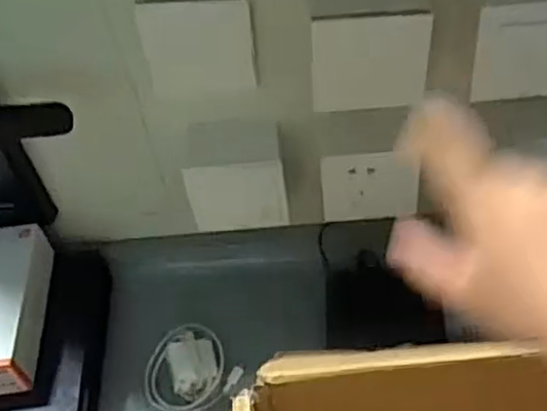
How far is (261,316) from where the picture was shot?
0.798 meters

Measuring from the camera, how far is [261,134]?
2.098ft

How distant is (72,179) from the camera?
0.719m

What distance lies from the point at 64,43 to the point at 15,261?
0.681ft

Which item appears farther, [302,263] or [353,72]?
[302,263]

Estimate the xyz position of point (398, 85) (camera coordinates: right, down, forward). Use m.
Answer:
(0.095, -0.091, 0.514)

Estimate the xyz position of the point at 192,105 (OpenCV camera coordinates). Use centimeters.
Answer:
(-7.3, -9.0, 62.3)

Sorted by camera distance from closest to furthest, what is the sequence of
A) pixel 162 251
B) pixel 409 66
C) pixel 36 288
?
1. pixel 409 66
2. pixel 36 288
3. pixel 162 251

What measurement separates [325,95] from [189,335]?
11.50 inches

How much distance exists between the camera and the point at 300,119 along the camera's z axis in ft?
2.068

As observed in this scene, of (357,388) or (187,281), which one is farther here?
(187,281)

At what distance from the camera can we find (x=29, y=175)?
2.207ft

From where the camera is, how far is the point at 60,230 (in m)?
0.735

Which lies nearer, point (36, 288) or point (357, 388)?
point (357, 388)

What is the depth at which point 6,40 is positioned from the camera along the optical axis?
2.030 feet

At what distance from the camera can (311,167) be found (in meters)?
0.650

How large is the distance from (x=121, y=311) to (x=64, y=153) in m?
0.188

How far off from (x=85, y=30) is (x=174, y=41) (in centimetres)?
10.7

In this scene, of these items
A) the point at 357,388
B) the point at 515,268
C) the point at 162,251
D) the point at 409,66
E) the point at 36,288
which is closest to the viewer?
the point at 515,268

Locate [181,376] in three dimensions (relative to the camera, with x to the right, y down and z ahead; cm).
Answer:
(-8.5, 15.9, 63.8)

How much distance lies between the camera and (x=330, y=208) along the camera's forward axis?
2.057 feet

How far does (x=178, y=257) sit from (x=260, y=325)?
0.124 meters
